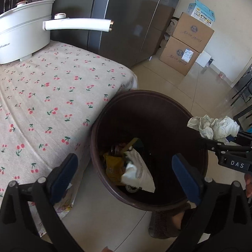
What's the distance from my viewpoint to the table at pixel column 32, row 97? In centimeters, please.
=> 15.8 cm.
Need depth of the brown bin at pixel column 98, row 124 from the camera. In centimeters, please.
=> 19.2 cm.
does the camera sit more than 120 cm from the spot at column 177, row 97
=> No.
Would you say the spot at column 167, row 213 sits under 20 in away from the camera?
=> Yes.
